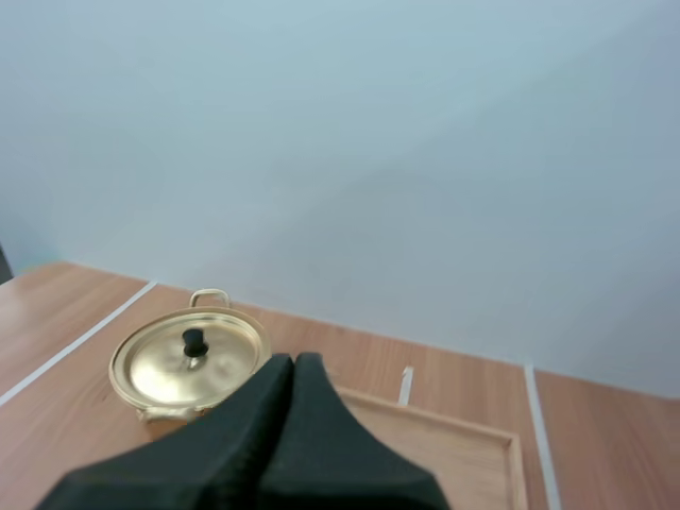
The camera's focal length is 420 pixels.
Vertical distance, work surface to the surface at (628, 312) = 4.7 in
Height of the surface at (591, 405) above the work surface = 0.0 in
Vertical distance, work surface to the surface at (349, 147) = 10.8 in
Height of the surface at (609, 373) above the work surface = 0.7 in
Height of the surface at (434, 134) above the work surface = 12.0 in
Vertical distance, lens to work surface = 15.6 in
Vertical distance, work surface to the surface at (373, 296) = 2.5 in
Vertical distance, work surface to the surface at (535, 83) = 14.5 in
